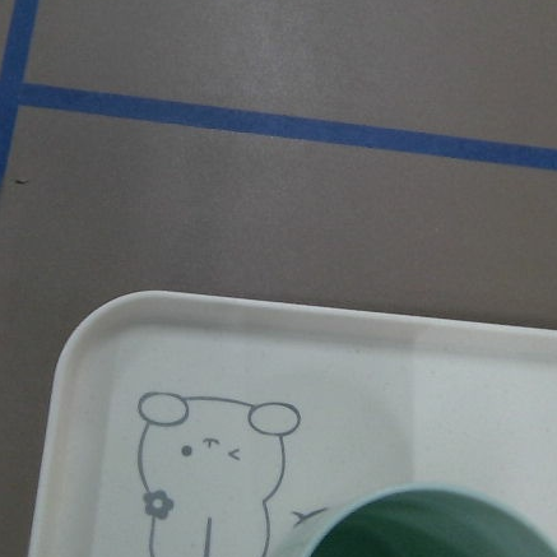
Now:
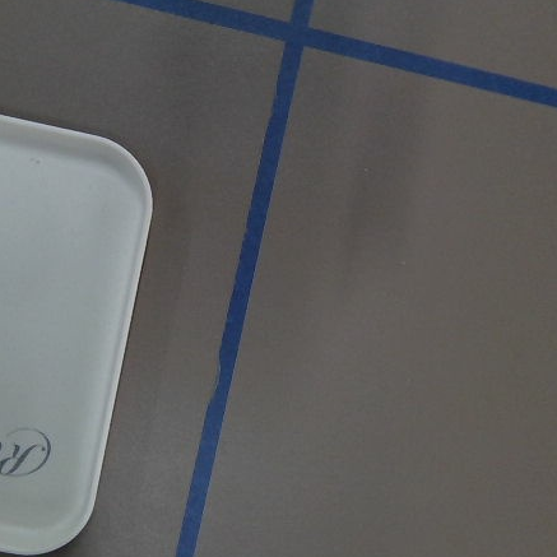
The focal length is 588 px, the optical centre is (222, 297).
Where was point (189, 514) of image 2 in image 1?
out of view
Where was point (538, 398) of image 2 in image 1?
out of view
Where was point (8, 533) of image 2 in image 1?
out of view
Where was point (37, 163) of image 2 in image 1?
out of view
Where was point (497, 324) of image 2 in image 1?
out of view
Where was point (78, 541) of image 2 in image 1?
out of view
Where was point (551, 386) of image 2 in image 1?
out of view
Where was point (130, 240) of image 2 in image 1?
out of view
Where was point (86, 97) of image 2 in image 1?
out of view
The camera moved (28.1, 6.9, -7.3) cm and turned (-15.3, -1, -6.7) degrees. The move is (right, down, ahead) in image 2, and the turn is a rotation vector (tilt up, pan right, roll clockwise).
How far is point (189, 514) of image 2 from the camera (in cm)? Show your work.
Match in image 1: out of view, so can't triangulate
Estimated depth ≈ 33.2 cm
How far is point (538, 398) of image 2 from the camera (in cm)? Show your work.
Match in image 1: out of view, so can't triangulate
Estimated depth ≈ 34.2 cm
